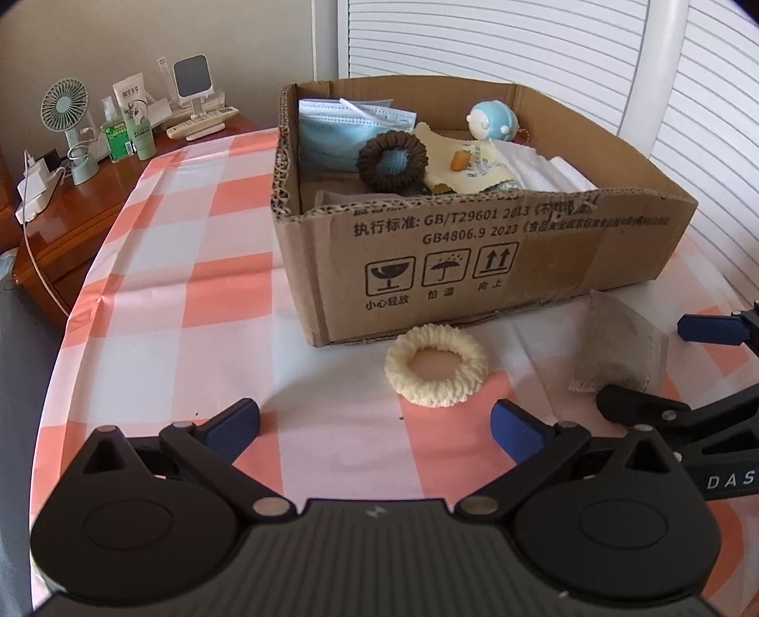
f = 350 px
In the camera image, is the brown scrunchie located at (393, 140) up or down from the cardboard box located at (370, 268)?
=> up
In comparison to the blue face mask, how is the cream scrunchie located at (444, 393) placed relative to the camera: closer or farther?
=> closer
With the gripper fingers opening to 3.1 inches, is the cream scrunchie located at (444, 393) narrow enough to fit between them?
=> Yes
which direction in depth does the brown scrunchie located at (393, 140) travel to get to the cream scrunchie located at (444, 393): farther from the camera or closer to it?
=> closer
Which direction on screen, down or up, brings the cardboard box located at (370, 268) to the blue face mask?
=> up
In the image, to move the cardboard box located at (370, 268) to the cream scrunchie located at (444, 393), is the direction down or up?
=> down
